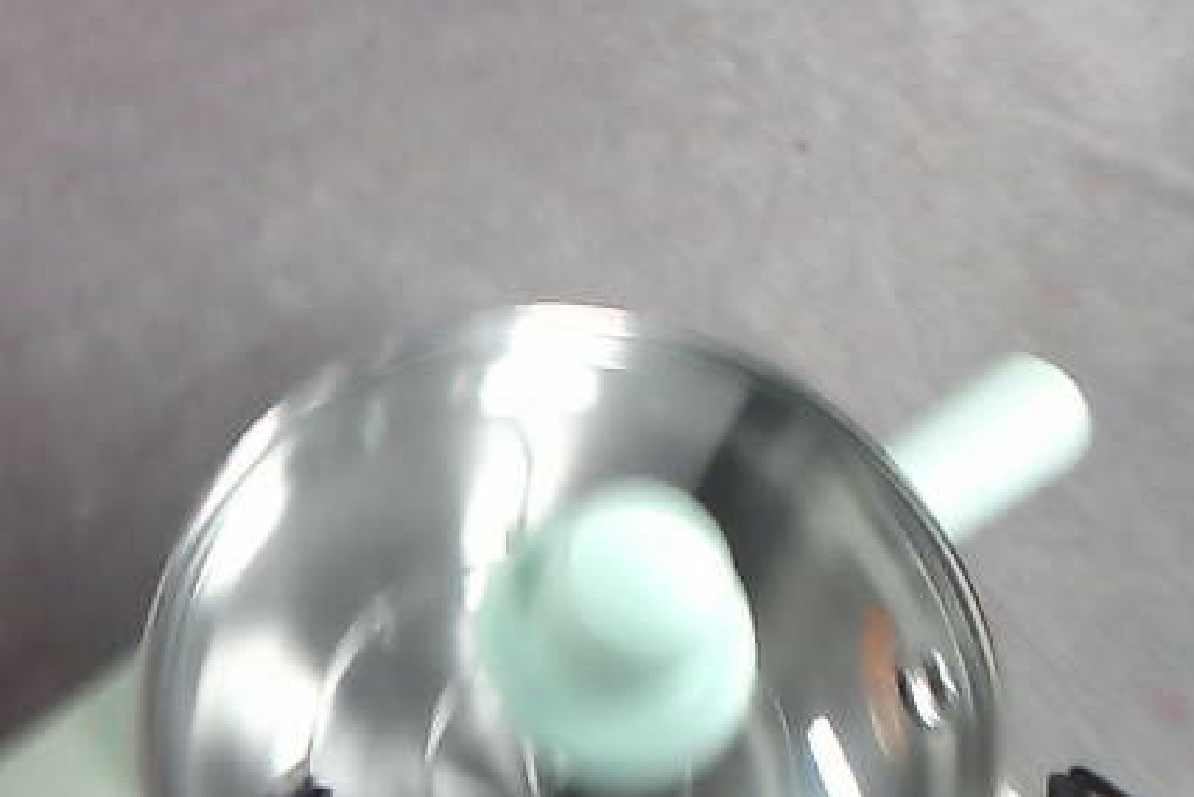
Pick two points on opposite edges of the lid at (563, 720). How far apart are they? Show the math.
Real span ~ 15.1 cm
Opposite edges: (148, 735), (992, 706)
Span in the image = sqrt((992 - 148)**2 + (735 - 706)**2) = 844 px
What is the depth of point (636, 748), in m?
0.208
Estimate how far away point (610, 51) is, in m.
0.520
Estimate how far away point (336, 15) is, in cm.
49.7
